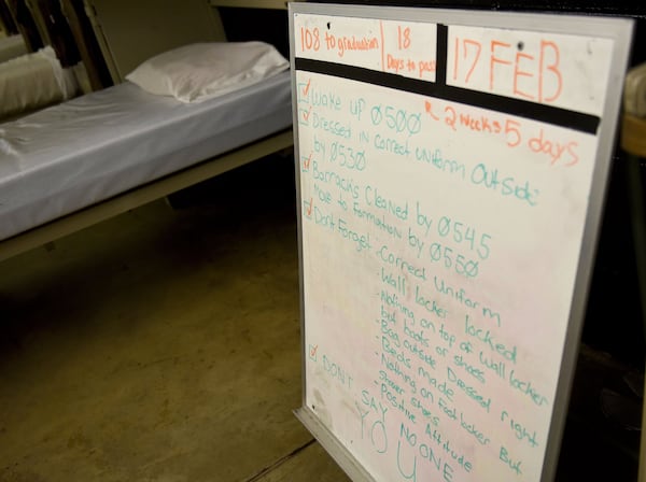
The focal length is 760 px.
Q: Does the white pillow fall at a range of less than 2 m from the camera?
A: No
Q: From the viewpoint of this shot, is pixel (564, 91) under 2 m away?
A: Yes
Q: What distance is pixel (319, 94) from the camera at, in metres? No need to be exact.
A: 1.4
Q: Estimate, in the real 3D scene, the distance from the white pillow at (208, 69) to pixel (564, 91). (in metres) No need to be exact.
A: 1.7
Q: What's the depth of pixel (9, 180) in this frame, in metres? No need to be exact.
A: 2.0
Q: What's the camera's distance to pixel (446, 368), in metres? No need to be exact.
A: 1.3
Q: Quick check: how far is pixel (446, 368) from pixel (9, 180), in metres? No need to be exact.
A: 1.4
